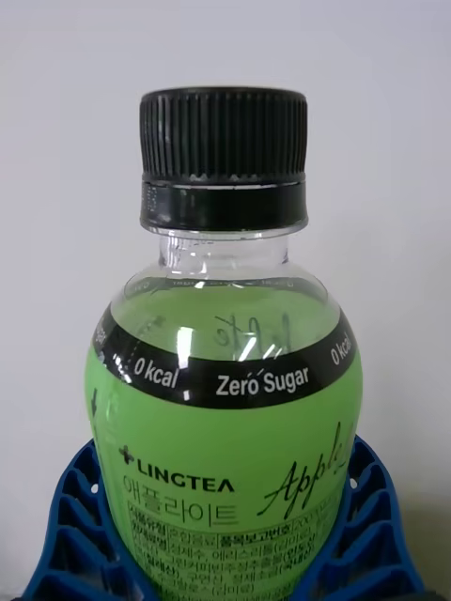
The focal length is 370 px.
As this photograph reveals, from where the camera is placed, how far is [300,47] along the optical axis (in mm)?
227

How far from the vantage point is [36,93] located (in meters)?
0.27

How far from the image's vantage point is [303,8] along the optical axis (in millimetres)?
226

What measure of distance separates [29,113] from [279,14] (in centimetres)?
19.1

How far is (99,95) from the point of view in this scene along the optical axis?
0.26m

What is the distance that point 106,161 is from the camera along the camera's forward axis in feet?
0.88

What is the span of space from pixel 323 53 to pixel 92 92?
16.1 cm

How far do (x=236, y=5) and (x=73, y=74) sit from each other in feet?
0.40

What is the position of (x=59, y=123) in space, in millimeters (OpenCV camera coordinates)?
(-122, -132, 271)

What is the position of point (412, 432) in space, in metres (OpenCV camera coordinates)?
(0.114, 0.079, 0.220)

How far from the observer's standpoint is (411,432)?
0.22 metres

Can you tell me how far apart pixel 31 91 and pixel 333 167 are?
23.0cm

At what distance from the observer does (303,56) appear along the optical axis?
227mm

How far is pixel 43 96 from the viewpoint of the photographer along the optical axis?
10.66 inches

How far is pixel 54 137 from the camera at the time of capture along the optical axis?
274 millimetres

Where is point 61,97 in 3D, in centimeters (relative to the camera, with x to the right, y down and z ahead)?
(-12.0, -15.0, 26.8)
